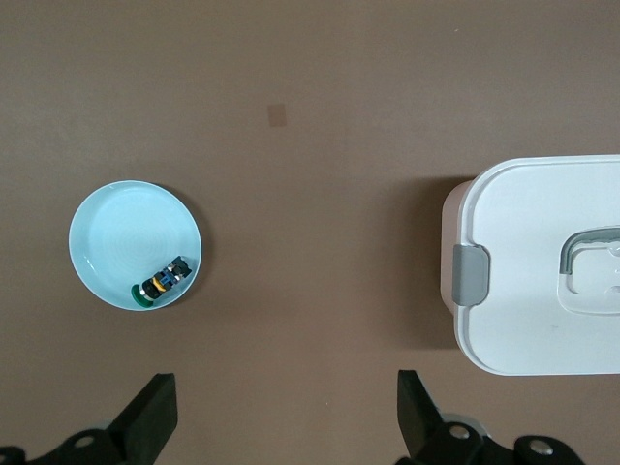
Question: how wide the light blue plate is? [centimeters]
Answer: 18.4

